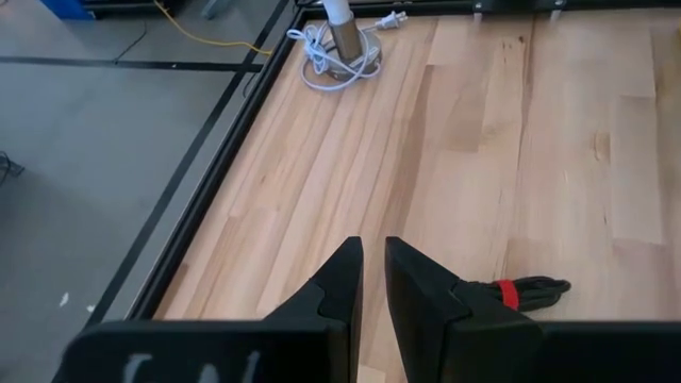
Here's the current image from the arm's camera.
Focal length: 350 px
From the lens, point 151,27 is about 263 cm away.
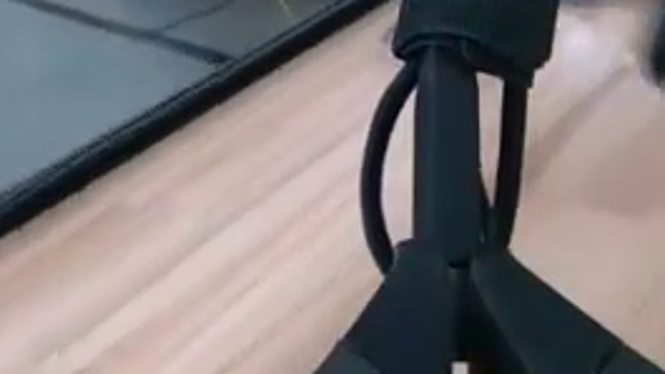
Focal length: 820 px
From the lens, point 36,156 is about 254 cm away.
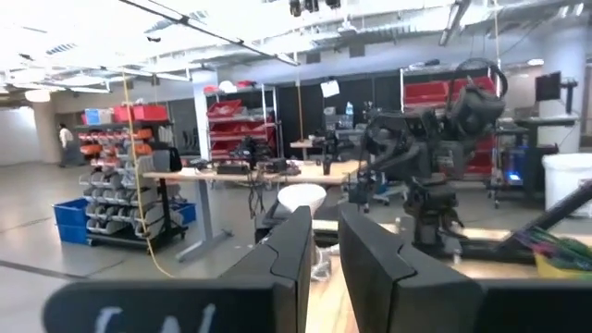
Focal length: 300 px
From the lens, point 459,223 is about 78 cm away.
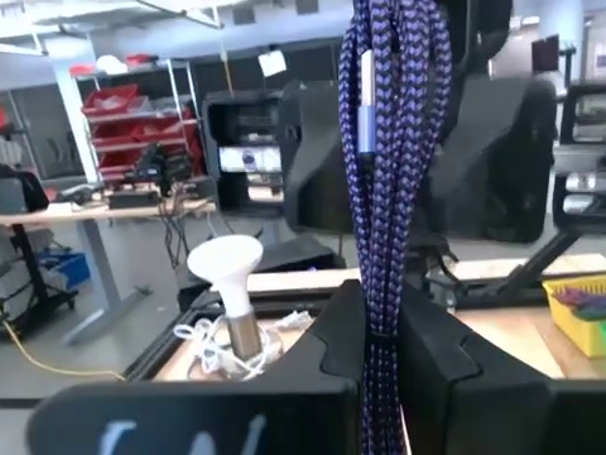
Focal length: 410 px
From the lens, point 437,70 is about 8 cm away.
